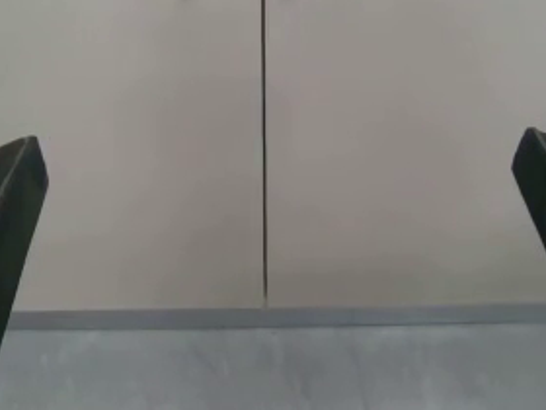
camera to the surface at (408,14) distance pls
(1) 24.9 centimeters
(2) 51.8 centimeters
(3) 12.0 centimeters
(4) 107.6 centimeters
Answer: (2) 51.8 centimeters
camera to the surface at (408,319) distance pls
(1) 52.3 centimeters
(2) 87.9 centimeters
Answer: (2) 87.9 centimeters
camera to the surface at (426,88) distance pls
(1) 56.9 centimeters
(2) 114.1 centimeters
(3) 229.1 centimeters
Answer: (1) 56.9 centimeters
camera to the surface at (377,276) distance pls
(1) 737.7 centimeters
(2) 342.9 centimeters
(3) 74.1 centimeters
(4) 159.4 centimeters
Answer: (3) 74.1 centimeters
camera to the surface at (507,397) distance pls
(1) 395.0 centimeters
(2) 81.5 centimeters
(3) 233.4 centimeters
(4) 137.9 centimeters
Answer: (2) 81.5 centimeters
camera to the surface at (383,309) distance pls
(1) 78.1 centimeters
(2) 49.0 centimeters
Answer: (1) 78.1 centimeters
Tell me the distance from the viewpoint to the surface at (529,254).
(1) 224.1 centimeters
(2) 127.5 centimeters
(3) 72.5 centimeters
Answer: (3) 72.5 centimeters
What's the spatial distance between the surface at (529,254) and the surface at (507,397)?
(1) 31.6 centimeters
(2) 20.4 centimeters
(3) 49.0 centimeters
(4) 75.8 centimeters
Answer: (2) 20.4 centimeters
